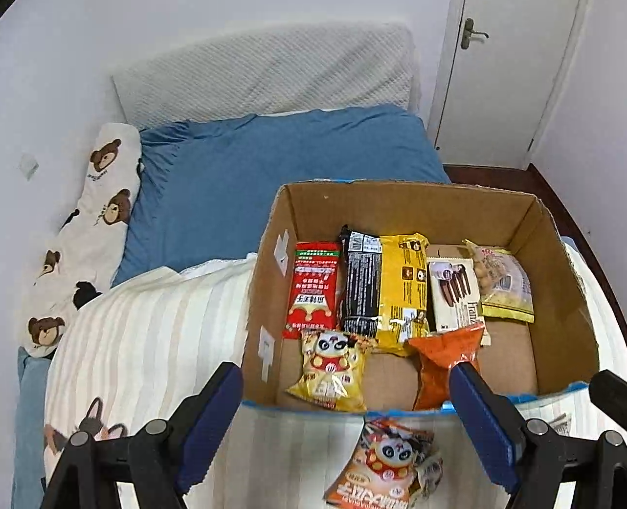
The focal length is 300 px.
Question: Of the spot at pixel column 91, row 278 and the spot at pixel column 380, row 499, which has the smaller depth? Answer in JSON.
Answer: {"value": "spot at pixel column 380, row 499"}

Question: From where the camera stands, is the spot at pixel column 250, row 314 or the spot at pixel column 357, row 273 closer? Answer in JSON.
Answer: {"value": "spot at pixel column 250, row 314"}

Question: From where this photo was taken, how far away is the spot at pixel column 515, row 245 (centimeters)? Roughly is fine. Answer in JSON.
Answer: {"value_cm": 32}

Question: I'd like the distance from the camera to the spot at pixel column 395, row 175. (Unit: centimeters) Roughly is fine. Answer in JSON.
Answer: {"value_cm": 91}

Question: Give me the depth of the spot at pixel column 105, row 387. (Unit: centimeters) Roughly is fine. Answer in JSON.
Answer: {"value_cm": 28}

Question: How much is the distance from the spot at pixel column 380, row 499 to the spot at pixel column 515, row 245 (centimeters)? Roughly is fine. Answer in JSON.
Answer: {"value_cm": 33}

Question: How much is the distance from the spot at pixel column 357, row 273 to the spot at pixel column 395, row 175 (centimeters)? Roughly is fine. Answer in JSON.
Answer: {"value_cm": 70}

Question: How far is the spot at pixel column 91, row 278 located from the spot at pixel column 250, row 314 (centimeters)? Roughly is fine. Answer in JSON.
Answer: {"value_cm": 84}

